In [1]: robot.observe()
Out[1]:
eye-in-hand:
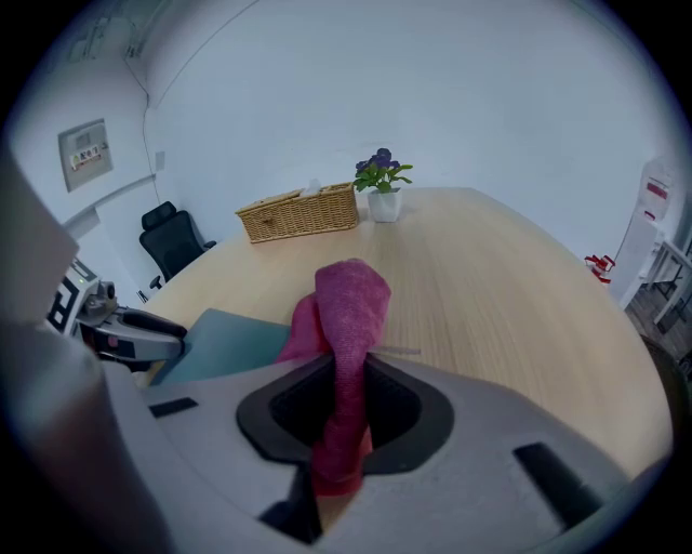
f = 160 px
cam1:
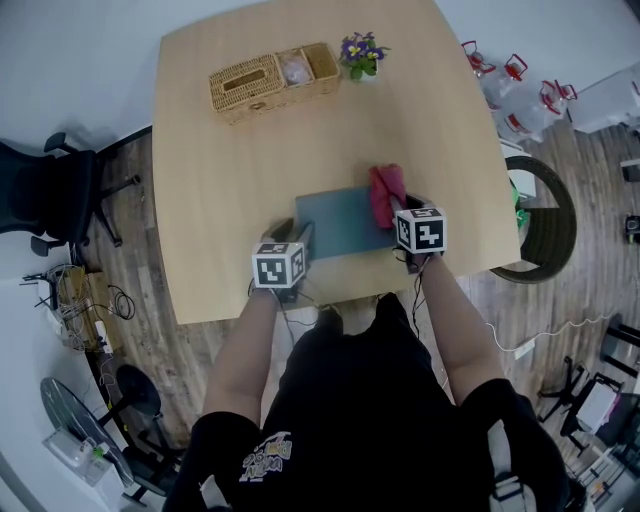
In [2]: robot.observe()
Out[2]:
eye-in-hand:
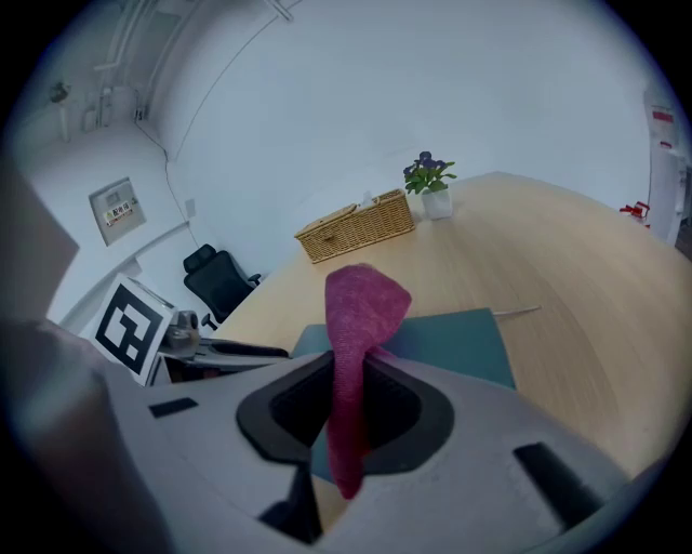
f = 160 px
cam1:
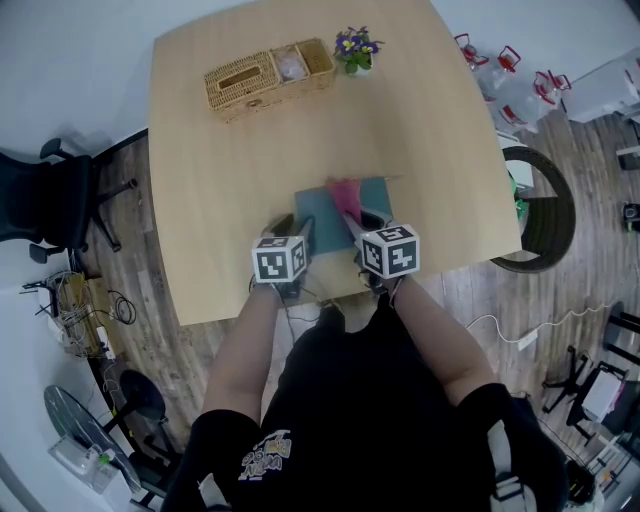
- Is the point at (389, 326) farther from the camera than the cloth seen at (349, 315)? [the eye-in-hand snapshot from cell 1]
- yes
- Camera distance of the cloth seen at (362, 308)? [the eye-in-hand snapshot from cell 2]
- about 11.0 cm
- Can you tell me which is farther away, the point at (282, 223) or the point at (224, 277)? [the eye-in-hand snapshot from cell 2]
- the point at (224, 277)
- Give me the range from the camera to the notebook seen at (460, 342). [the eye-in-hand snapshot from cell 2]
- about 11.4 cm
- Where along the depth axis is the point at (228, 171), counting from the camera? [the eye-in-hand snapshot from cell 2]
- about 98.8 cm
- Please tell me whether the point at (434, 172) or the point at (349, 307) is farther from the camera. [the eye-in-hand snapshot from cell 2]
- the point at (434, 172)
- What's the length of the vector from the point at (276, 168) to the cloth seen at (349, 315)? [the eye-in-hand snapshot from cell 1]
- about 103.3 cm
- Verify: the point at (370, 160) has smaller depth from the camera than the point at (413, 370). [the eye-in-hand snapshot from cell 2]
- no
